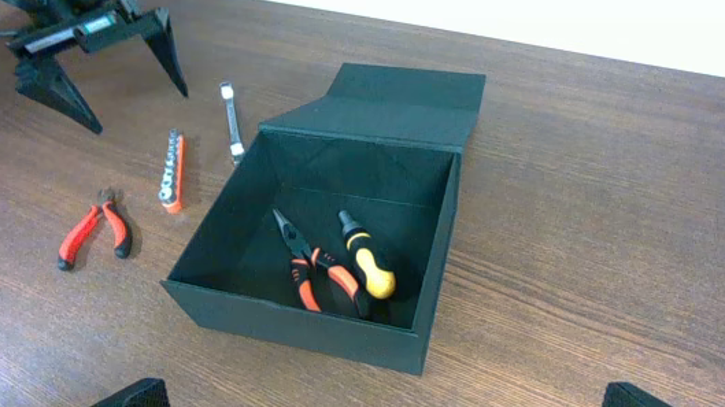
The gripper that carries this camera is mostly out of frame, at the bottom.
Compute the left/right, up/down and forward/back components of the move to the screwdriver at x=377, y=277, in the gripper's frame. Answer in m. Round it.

Left: 0.01 meters; down: 0.12 meters; forward: 0.27 meters.

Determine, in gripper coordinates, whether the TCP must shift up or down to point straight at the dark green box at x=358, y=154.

Down.

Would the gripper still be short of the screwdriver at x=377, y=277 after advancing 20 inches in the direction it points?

No.

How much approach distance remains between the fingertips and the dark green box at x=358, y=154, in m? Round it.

0.35 meters.

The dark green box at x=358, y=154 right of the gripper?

No.

